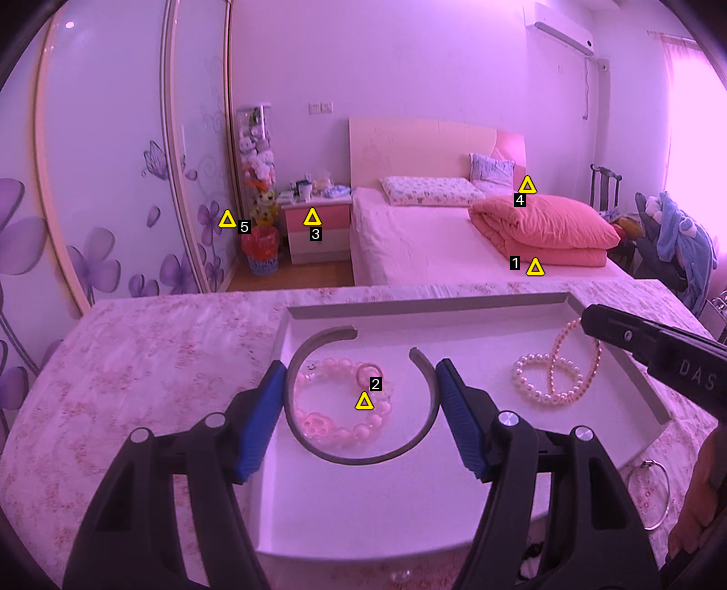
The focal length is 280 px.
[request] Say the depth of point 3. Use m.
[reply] 1.76 meters
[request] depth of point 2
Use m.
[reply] 0.20 meters
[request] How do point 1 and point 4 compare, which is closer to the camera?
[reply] point 1
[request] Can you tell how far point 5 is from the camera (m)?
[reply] 1.74 meters
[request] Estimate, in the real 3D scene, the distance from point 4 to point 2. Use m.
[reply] 2.54 meters
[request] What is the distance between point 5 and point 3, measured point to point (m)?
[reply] 0.62 meters
